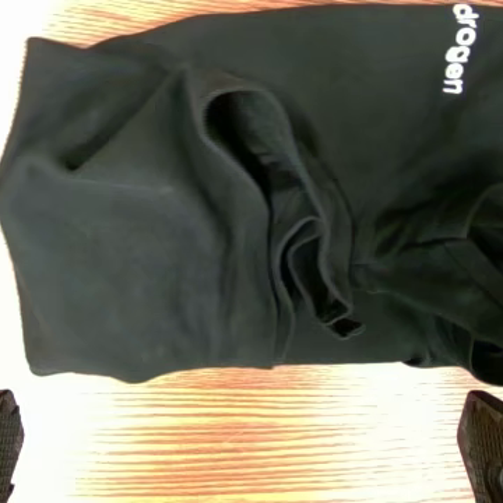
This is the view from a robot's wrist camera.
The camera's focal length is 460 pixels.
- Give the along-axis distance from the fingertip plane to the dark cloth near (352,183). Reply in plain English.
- Approx. 18.2 centimetres.
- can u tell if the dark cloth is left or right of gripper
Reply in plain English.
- Looks like right.
